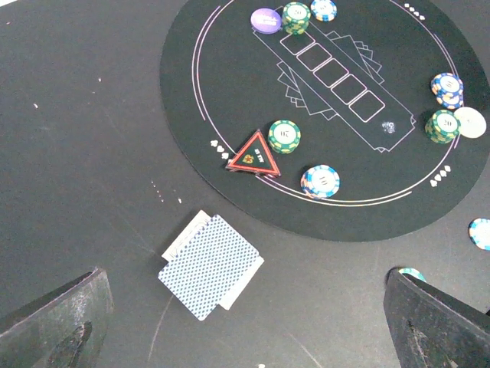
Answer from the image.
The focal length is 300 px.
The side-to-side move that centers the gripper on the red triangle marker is 0.6cm to the right.
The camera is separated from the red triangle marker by 36.9cm.
